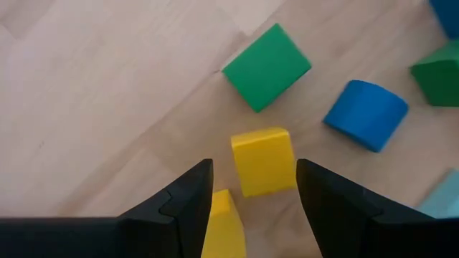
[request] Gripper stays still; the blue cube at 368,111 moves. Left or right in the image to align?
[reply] left
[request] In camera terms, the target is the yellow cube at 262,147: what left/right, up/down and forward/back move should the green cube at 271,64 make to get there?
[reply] 0.5 centimetres left, 4.1 centimetres down, 0.3 centimetres back
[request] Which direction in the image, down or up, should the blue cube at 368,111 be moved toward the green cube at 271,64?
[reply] up
